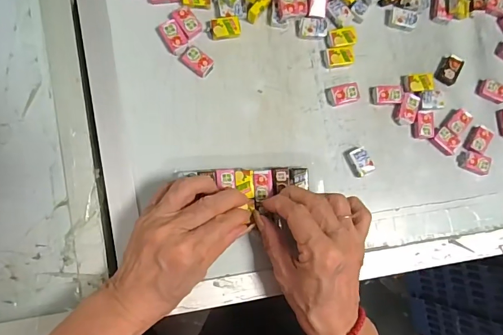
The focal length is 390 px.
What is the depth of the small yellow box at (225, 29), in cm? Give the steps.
Edges: (210, 28), (241, 28)
Actual size ≈ 2.8 cm
Size in pixels = 241 − 210 = 31 px
Depth = focal length × actual size / size in pixels = 390 × 2.8 / 31 = 35.2 cm
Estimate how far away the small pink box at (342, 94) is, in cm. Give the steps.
Edges: (327, 98), (358, 90)
Actual size ≈ 3.1 cm
Size in pixels = √((358 − 327)² + (98 − 90)²) = 32 px
Depth = focal length × actual size / size in pixels = 390 × 3.1 / 32 = 37.8 cm
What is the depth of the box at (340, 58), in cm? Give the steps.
Edges: (326, 56), (354, 56)
Actual size ≈ 2.6 cm
Size in pixels = 354 − 326 = 28 px
Depth = focal length × actual size / size in pixels = 390 × 2.6 / 28 = 36.2 cm
